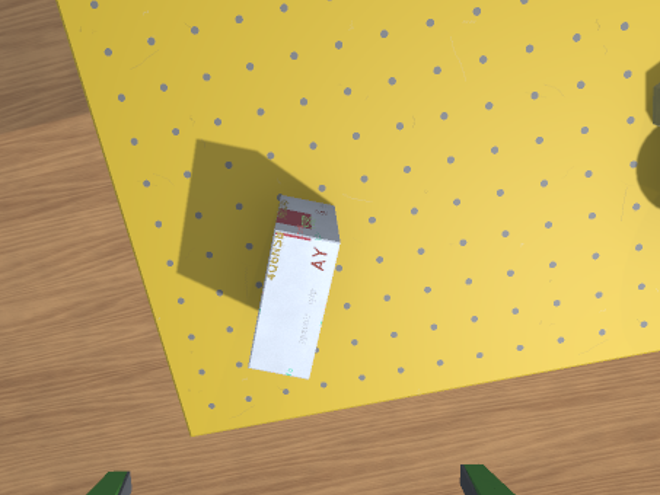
1. How far is the surface at [216, 236] to the box at pixel [295, 287] (cm)? Format: JSON
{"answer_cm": 10.8}
2. Which is nearer to the camera, would you say: the surface at [216, 236] or the surface at [123, 411]? Format: JSON
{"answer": "surface at [216, 236]"}
3. What's the z-distance of the surface at [515, 111] from the camera (cm)? Format: JSON
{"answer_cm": 46.2}
4. Depth estimate for the box at pixel [295, 287], please. (Unit: cm) Format: JSON
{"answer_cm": 39.1}
5. How far does the camera sit from the surface at [634, 494] (cm)? Format: JSON
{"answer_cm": 151.5}
6. How far does the surface at [321, 411] lie from the point of view of this shot (cm)? Format: JSON
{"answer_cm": 51.5}
7. So is the surface at [536, 335] further from the camera than 93 cm, would you say? Format: JSON
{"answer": false}
